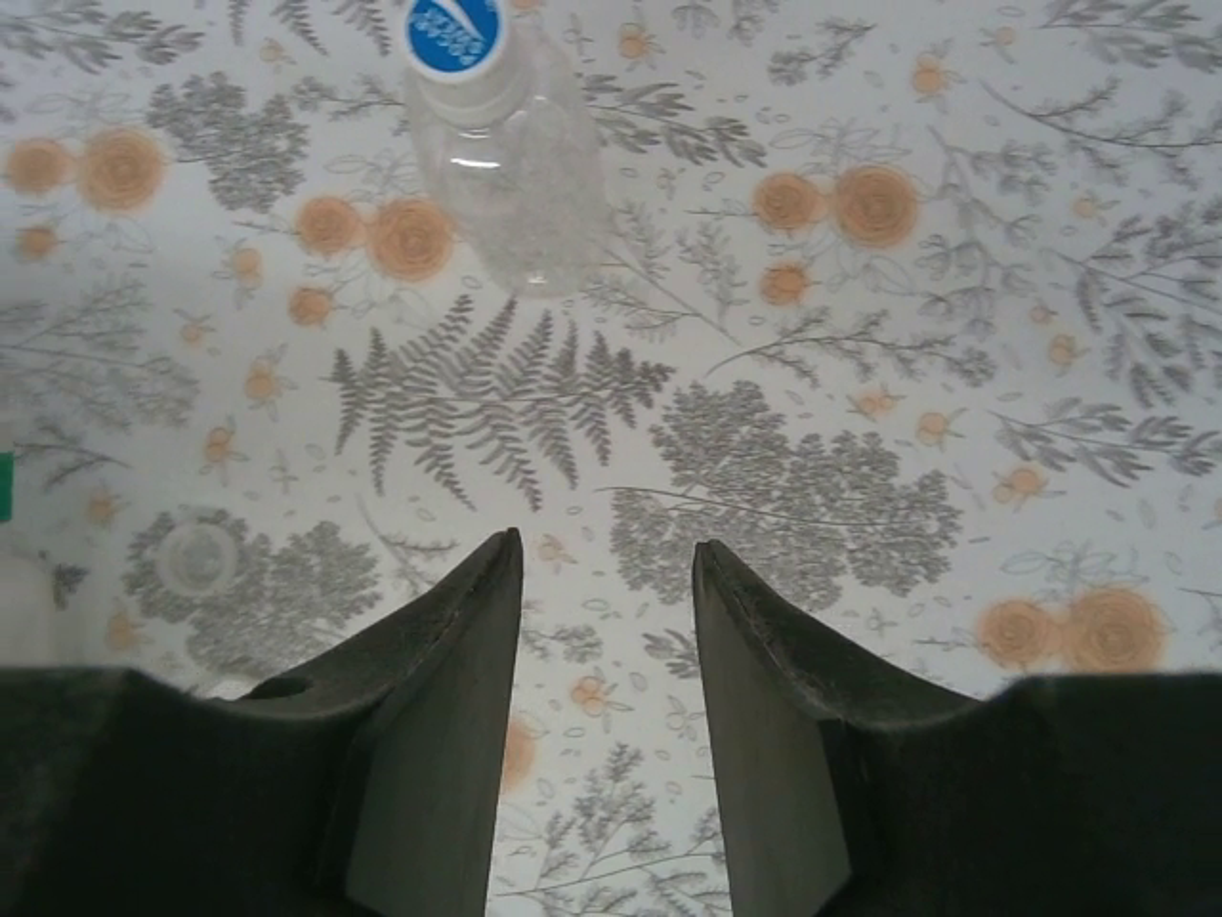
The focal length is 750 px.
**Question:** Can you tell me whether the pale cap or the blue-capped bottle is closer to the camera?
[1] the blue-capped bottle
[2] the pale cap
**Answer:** [1] the blue-capped bottle

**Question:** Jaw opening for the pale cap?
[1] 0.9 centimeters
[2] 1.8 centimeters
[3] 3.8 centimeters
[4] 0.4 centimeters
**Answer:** [3] 3.8 centimeters

